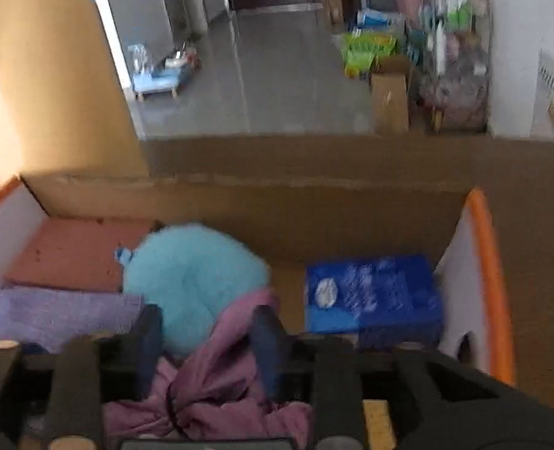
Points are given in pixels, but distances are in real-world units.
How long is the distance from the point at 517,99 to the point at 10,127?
154.0cm

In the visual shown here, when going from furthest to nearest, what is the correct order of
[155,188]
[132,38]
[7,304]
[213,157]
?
[132,38] → [213,157] → [155,188] → [7,304]

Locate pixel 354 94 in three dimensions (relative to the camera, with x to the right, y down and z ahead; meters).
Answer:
(0.440, -0.710, 2.421)

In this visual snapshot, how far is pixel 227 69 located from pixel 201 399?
3061 mm

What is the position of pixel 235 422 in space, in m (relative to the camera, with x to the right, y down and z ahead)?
(-0.014, 0.075, 0.161)

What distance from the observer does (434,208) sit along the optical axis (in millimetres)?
252

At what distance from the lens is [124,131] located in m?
0.362

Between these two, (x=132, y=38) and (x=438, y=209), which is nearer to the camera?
(x=438, y=209)

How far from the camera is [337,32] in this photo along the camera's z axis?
337.6 centimetres

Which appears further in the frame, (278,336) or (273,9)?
(273,9)

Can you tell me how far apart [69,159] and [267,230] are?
0.167 metres

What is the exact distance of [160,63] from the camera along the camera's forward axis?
9.393ft

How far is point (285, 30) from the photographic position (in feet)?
11.752

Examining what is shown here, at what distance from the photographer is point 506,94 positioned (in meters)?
1.498

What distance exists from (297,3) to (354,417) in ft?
15.391

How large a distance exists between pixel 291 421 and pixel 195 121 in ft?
7.832

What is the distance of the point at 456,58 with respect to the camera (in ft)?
5.543

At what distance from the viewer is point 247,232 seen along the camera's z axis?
0.292 metres

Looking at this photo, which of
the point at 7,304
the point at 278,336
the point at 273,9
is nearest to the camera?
the point at 278,336

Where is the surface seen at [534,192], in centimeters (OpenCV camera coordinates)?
(21.9, -2.4, 34.0)

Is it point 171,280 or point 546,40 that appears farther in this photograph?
point 546,40

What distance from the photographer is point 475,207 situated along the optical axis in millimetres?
226

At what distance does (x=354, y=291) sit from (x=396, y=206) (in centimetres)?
5.5
